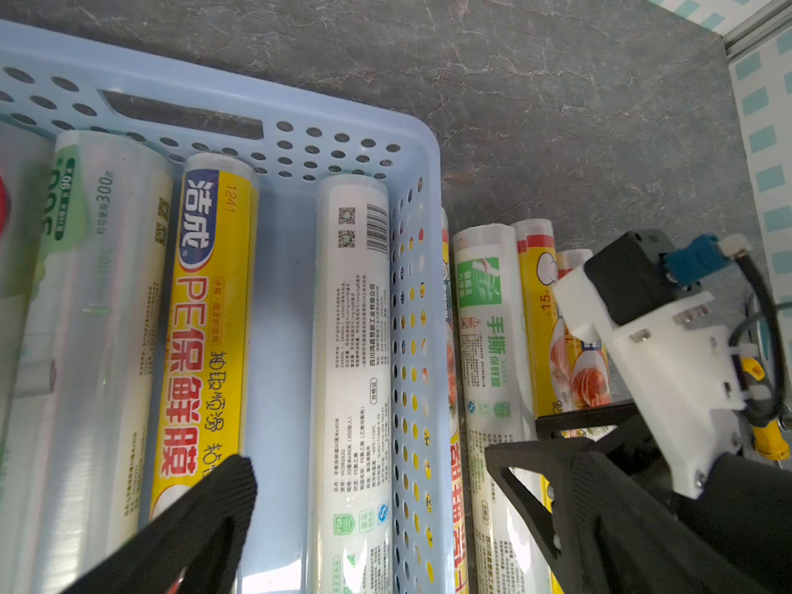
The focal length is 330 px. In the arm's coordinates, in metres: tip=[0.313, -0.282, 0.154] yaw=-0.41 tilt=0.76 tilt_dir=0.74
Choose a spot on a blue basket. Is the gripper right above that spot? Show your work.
Blue basket: pixel (49, 81)
Spot straight below the gripper: (345, 423)
Offset right in the image: about -0.136 m
Offset up in the image: about 0.140 m
Image right, in the arm's axes = (cos(yaw), sin(yaw)) = (cos(-0.41), sin(-0.41)) = (0.917, -0.399)
Image up, in the arm's axes = (-sin(yaw), cos(yaw)) = (0.399, 0.917)
Move = offset right * image right + offset up * image up = -0.136 * (0.917, -0.399) + 0.140 * (0.399, 0.917) = (-0.069, 0.183) m
Goal = tip + move = (0.313, -0.282) + (-0.069, 0.183) = (0.244, -0.099) m
Length of the move = sqrt((-0.069)^2 + 0.183^2) = 0.196 m
Lined up (within 0.02 m)? 0.196 >= 0.02, so no
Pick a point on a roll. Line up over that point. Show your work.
Roll: pixel (349, 562)
Spot straight below the gripper: (345, 423)
Offset right in the image: about 0.004 m
Offset up in the image: about -0.064 m
Image right, in the arm's axes = (cos(yaw), sin(yaw)) = (cos(-0.41), sin(-0.41)) = (0.917, -0.399)
Image up, in the arm's axes = (-sin(yaw), cos(yaw)) = (0.399, 0.917)
Move = offset right * image right + offset up * image up = 0.004 * (0.917, -0.399) + (-0.064) * (0.399, 0.917) = (-0.022, -0.060) m
Goal = tip + move = (0.313, -0.282) + (-0.022, -0.060) = (0.291, -0.342) m
Length of the move = sqrt((-0.022)^2 + (-0.060)^2) = 0.064 m
Lined up before moving (within 0.02 m)? 0.064 >= 0.02, so no
